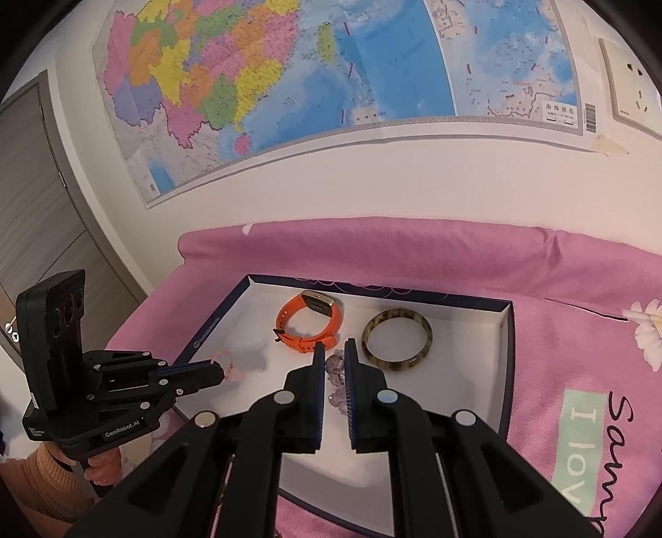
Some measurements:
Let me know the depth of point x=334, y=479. 5.6 inches or so.
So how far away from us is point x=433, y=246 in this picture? 10.4 inches.
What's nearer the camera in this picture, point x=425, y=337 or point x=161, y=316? That would be point x=425, y=337.
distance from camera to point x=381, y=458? Around 5.7 inches.
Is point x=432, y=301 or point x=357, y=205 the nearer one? Point x=432, y=301, it seems.
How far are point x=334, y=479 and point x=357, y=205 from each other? Just about 11.4 inches.
